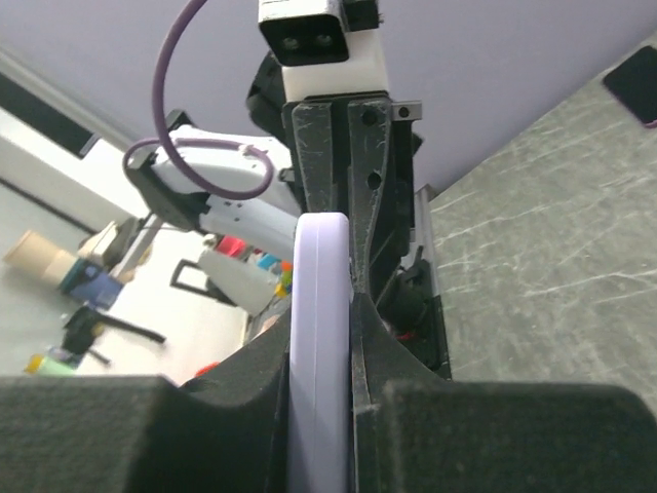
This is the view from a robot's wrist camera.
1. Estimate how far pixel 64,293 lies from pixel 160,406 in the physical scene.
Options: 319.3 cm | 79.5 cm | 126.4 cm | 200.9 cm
319.3 cm
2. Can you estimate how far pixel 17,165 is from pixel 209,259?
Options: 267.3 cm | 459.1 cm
267.3 cm
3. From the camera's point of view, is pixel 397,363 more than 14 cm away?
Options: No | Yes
No
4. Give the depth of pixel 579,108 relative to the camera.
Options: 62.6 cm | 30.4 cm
62.6 cm
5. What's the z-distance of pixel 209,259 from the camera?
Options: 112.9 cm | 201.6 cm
112.9 cm
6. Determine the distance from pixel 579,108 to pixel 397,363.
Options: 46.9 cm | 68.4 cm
68.4 cm
